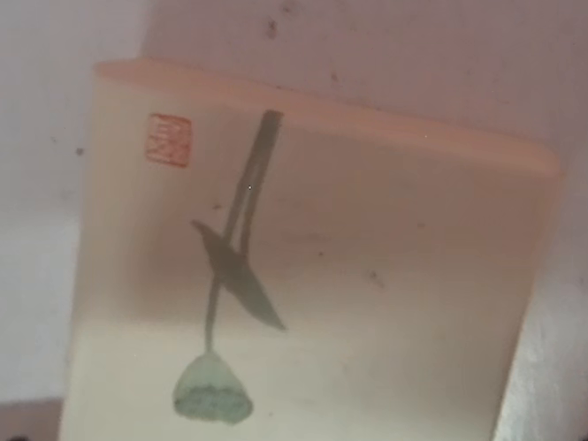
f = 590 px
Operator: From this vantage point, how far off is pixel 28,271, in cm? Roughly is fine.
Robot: roughly 15 cm
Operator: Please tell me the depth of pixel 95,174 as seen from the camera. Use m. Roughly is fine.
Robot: roughly 0.12 m
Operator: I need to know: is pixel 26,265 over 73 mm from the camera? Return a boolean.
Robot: true
